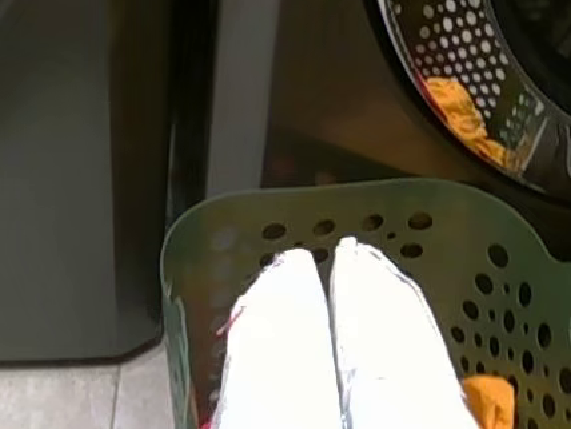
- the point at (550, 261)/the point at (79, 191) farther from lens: the point at (79, 191)
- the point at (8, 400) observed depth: 83.6 cm
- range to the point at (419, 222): 69.4 cm
